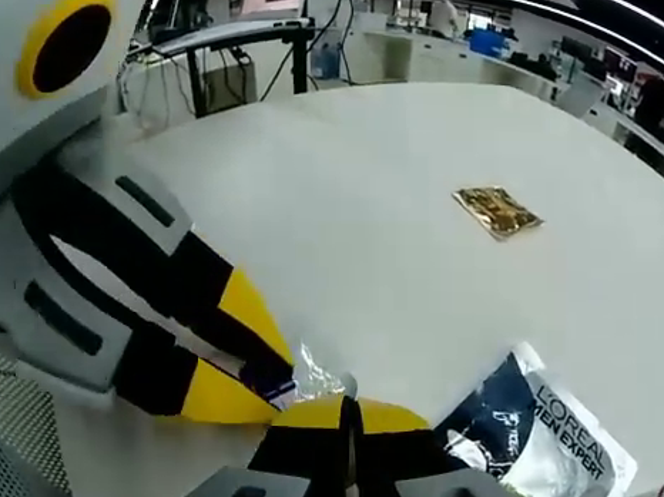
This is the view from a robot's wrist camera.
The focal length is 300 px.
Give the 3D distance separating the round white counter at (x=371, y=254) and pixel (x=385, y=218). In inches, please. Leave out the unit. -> 1.5
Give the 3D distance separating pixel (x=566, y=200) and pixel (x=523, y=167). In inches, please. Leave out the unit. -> 2.7
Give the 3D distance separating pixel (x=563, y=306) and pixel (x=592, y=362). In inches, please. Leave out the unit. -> 1.7
